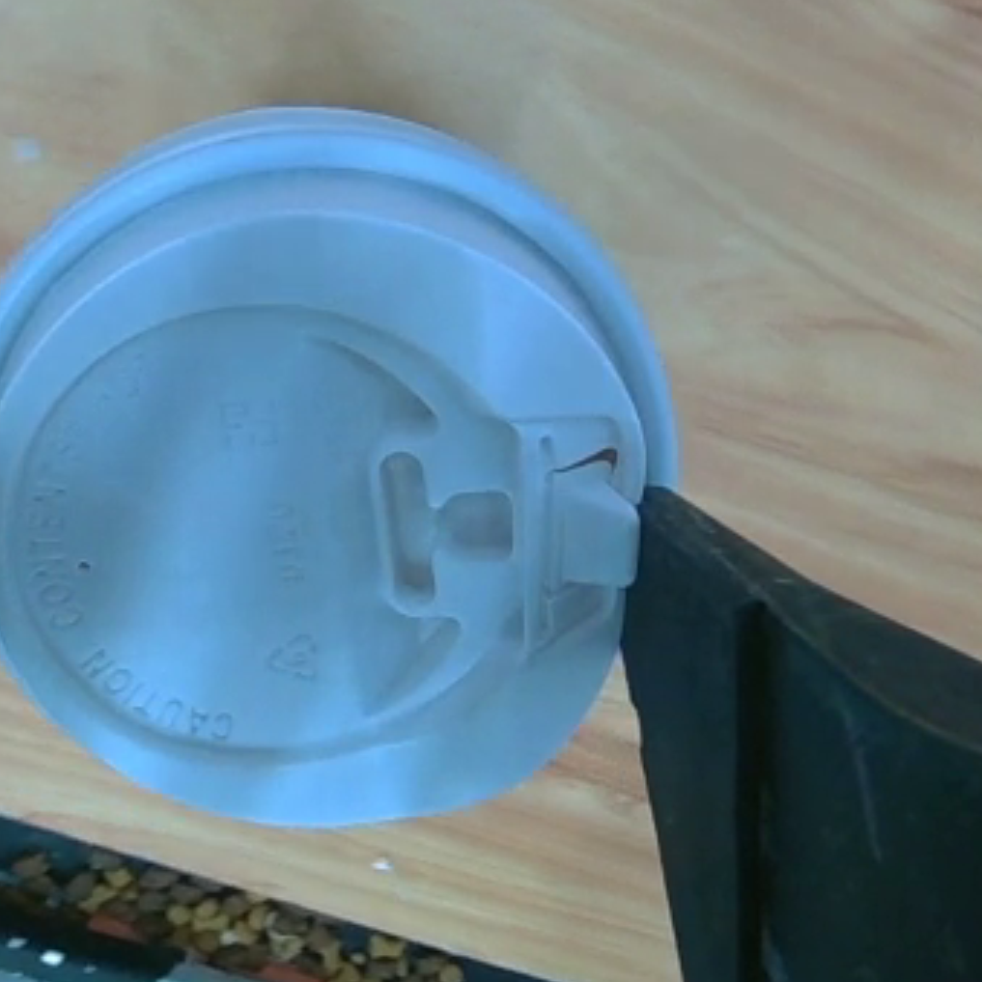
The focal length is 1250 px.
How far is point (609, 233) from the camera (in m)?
0.251
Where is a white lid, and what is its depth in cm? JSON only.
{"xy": [308, 438], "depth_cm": 13.4}
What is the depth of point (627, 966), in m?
0.318
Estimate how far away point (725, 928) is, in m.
0.100
